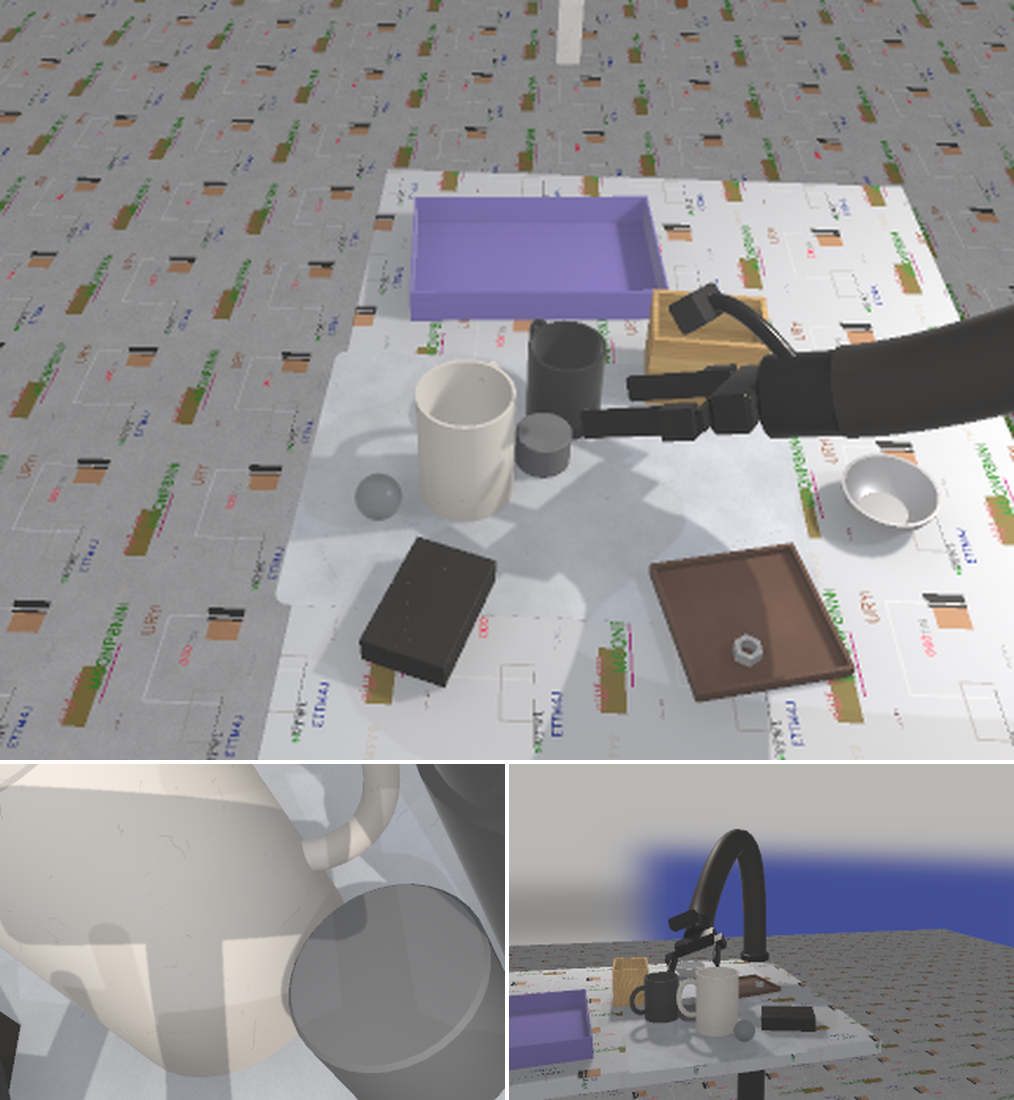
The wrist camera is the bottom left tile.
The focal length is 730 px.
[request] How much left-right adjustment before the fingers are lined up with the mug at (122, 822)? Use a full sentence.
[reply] For the fingers to line up with the mug at (122, 822), the hand should shift 50 millimeters left.
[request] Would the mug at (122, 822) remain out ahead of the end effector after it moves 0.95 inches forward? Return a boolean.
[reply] True
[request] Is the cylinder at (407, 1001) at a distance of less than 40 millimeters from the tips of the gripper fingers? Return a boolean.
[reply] False
